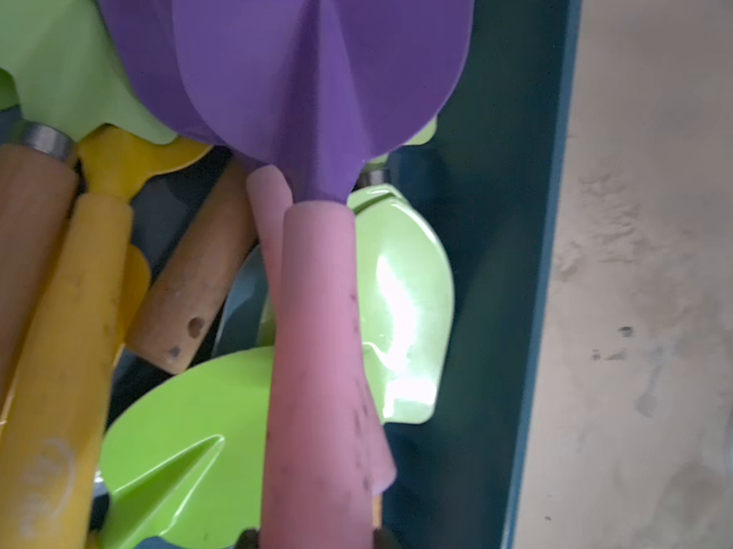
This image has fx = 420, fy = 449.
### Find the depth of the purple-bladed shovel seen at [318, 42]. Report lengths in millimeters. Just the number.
100

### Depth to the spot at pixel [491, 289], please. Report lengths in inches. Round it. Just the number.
7

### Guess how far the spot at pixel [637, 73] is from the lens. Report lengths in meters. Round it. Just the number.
0.29

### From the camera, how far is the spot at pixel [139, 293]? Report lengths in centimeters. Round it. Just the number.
14

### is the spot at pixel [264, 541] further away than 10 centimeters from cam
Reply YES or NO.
NO

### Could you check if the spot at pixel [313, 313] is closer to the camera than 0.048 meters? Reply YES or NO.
NO

